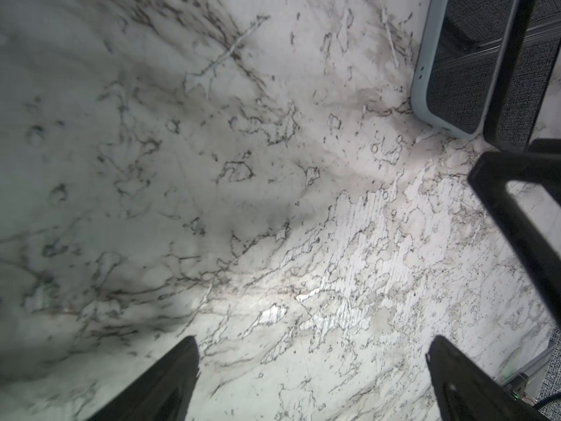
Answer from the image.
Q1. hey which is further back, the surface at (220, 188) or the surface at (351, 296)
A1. The more distant is the surface at (351, 296).

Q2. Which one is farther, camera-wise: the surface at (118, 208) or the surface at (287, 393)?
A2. The surface at (287, 393) is farther.

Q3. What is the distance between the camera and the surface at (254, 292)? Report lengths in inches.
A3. It's about 4.9 in away.

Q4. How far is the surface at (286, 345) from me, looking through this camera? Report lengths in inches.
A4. That's 5.5 in.

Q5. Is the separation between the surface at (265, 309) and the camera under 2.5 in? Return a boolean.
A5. false

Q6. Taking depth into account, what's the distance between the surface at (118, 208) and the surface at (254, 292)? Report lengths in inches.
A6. It's about 2.7 in.

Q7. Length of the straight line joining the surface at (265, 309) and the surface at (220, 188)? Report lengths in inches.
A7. They're about 2.6 in apart.

